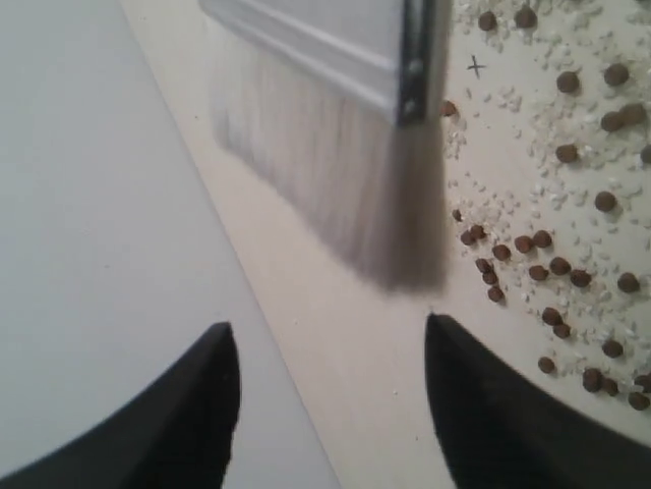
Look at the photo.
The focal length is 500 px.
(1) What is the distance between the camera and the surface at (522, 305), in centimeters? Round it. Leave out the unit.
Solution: 25
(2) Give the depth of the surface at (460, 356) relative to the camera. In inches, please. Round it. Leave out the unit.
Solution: 4
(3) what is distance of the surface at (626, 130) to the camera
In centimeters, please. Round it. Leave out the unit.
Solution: 18
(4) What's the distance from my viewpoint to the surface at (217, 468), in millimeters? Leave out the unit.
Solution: 99
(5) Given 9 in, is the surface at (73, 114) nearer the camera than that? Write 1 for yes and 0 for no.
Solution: 0
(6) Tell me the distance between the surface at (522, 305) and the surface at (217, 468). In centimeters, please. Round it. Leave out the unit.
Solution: 19
